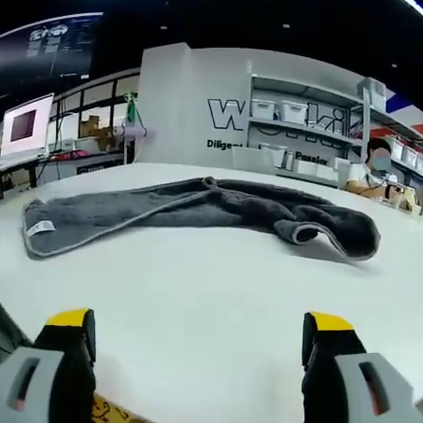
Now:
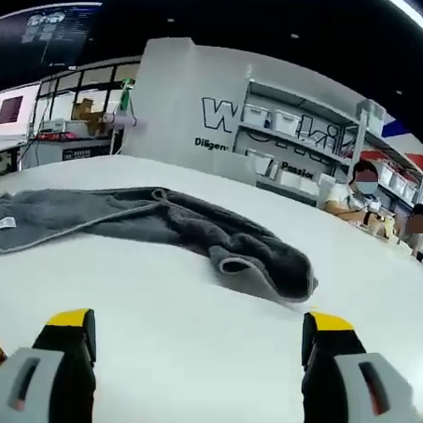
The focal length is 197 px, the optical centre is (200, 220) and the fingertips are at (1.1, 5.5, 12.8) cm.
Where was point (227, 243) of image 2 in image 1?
[291, 216]
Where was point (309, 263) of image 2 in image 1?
[371, 220]
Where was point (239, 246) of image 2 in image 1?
[303, 216]
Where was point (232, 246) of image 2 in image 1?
[296, 218]
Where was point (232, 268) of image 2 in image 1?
[304, 236]
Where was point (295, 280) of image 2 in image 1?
[359, 239]
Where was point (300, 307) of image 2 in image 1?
[364, 267]
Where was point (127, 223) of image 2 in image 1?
[183, 211]
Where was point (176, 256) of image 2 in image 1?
[239, 236]
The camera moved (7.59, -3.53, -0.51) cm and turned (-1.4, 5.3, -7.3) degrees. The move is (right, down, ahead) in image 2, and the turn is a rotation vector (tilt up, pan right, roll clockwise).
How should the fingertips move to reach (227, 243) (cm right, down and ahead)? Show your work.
In image 1: (291, 216)
Lens distortion: too large to triangulate
Estimated depth: about 32.3 cm
Right of the camera = (x - centre x) * depth / focal length = (227 - 200) * 32.3 / 197 = 4.4 cm
Down from the camera = (y - centre y) * depth / focal length = (243 - 220) * 32.3 / 197 = 3.8 cm
From the fingertips = (right, down, depth) - fingertips = (4.4, 3.8, 32.3) - (1.1, 5.5, 12.8) = (3.3, -1.7, 19.5) cm
Is that point where the fingertips would close? no
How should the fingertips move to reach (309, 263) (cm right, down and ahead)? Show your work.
In image 1: (371, 220)
Lens distortion: too large to triangulate
Estimated depth: about 23.3 cm
Right of the camera: about 14.8 cm
Down from the camera: about 5.9 cm
From the fingertips = (right, down, depth) - fingertips = (14.8, 5.9, 23.3) - (1.1, 5.5, 12.8) = (13.7, 0.4, 10.5) cm
Is that point where the fingertips would close? no
